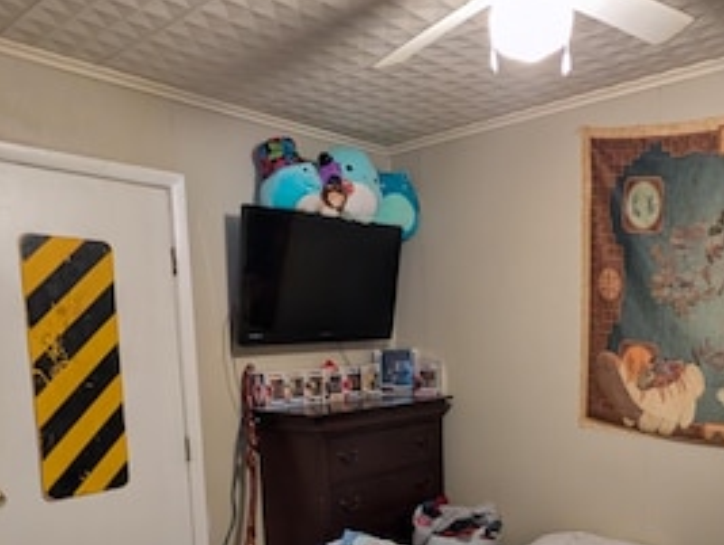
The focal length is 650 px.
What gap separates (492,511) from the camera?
2.74 metres

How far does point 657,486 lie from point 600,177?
1.27m

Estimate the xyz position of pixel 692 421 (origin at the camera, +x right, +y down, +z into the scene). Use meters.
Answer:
(1.27, 0.57, 2.25)

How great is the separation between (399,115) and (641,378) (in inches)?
60.1

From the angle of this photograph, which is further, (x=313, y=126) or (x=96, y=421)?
(x=313, y=126)

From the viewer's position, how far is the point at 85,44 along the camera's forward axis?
8.00 feet

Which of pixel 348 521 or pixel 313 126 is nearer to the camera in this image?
pixel 348 521

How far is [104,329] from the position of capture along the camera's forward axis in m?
2.48

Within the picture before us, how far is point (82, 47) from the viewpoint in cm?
246

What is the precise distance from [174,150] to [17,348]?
0.95 meters

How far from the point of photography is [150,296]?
2615 millimetres

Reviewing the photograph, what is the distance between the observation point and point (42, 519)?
2.26 metres

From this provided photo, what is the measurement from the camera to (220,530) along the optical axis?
106 inches

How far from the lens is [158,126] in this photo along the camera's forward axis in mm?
2742

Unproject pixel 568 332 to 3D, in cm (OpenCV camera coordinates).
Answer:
(89, 28, 268)

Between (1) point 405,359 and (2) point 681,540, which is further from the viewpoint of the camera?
(1) point 405,359

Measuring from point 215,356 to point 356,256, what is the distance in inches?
30.1

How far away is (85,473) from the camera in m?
2.37

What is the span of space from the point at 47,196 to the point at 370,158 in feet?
5.09

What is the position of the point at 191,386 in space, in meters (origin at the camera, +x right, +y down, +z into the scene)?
(-0.67, 0.50, 2.67)

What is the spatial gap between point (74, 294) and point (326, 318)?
100 cm
